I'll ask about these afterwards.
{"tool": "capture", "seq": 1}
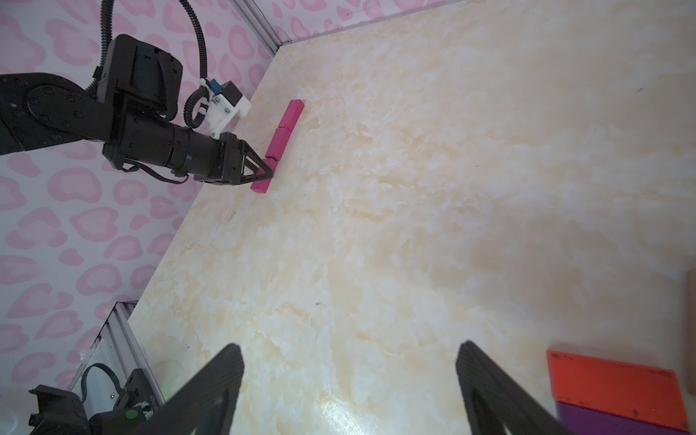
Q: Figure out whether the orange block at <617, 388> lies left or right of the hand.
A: right
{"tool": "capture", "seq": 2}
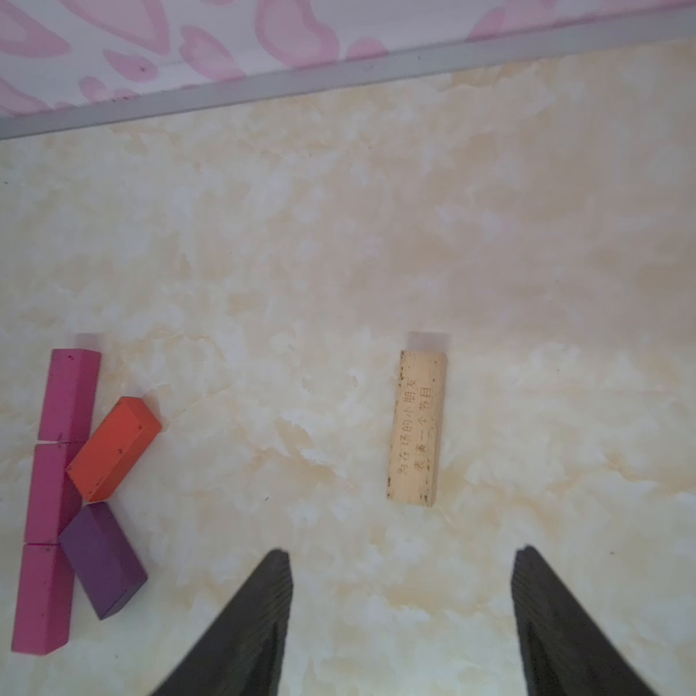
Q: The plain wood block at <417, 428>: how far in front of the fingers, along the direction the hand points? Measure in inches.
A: 4.2
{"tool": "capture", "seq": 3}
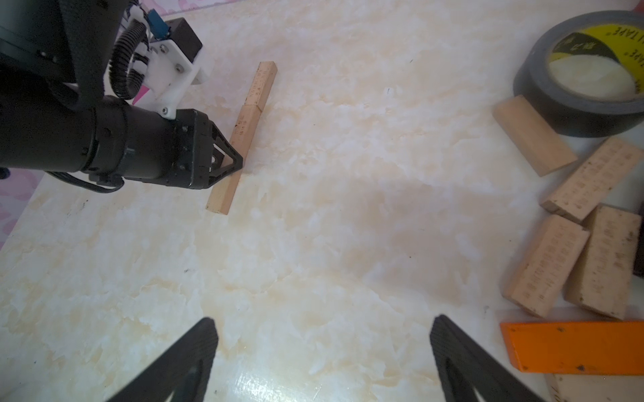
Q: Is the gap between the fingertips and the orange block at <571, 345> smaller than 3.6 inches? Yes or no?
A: no
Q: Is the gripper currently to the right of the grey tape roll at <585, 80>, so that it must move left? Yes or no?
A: no
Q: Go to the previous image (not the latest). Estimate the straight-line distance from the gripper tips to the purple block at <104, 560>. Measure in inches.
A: 9.7
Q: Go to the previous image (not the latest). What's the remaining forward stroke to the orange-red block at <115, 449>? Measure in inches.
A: 5.4
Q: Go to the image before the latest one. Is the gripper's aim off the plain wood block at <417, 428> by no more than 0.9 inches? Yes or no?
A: no
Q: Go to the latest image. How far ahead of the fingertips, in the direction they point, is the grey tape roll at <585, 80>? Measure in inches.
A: 7.5
